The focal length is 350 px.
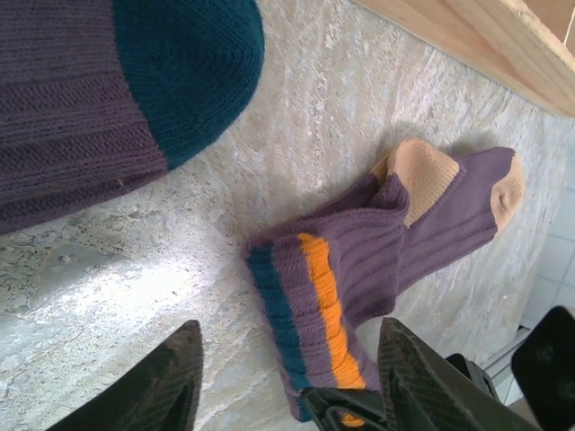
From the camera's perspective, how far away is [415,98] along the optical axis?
7.51 inches

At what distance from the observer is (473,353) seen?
39.2cm

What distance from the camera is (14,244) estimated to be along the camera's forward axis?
9.4 cm

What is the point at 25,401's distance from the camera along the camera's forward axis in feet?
0.351

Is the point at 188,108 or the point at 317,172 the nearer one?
the point at 188,108

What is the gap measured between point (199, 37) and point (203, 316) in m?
0.101

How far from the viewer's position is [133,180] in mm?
97

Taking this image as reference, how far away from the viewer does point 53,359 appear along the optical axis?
4.27 inches

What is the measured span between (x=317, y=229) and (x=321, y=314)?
0.037 meters

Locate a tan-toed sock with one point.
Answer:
(440, 215)

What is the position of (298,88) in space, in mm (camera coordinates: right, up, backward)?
(5, 51, -140)

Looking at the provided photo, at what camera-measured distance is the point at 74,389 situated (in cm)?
11.5

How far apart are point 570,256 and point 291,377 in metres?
0.533

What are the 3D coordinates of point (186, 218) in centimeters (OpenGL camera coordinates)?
(-3.5, -0.1, -12.5)

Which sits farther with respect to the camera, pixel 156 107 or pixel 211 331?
pixel 211 331

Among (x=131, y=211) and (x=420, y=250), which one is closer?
(x=131, y=211)

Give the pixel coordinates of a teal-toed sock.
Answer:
[107,81]

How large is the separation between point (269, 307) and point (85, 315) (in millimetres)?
60

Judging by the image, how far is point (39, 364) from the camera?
106 mm
